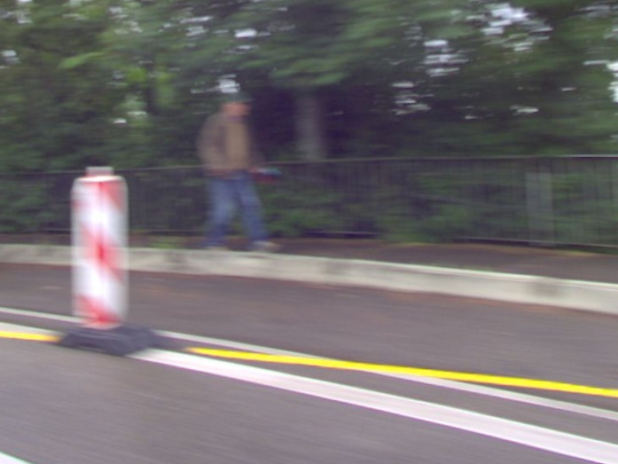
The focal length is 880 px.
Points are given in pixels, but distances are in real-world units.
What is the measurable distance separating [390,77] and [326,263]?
2419 millimetres

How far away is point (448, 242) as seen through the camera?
1055 cm

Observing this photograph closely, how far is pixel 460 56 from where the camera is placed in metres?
10.5

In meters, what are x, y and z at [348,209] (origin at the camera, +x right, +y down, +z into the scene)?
(0.49, -0.30, 11.85)

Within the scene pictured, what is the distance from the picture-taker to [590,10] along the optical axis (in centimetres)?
969

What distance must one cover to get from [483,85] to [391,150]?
6.19 ft

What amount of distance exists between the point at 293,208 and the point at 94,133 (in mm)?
4216

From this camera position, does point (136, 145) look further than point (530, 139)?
Yes

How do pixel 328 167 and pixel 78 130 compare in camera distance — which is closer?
pixel 328 167

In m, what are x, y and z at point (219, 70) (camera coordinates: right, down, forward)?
(-1.09, -1.90, 10.56)

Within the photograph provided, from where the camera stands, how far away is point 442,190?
10553mm

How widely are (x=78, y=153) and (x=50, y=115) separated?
39.5 inches

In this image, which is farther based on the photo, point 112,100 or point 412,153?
point 112,100

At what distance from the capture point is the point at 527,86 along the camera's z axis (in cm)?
988

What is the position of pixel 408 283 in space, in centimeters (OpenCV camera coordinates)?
(83, 42, 792)

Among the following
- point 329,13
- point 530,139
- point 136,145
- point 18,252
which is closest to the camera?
point 530,139

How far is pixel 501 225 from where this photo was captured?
10.4 metres

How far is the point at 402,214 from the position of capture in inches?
434

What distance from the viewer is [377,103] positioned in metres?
12.5

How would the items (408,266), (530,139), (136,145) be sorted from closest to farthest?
(408,266), (530,139), (136,145)

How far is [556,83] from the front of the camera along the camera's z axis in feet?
33.1

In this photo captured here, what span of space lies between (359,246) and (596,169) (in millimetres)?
2892

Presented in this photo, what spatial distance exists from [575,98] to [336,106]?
339cm
